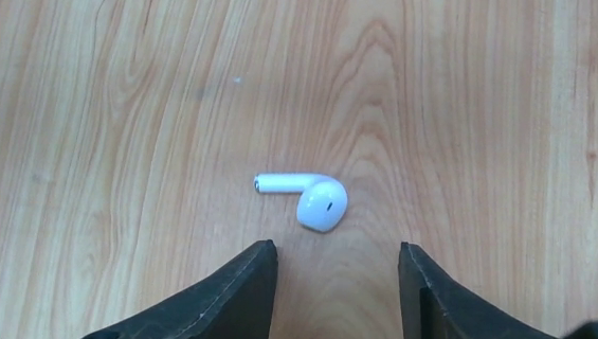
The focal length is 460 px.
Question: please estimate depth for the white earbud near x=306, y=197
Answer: 6.0 inches

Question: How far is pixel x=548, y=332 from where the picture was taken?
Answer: 5.6 inches

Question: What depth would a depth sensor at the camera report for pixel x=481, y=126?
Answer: 6.3 inches

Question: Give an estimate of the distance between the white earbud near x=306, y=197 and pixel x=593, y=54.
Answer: 4.8 inches

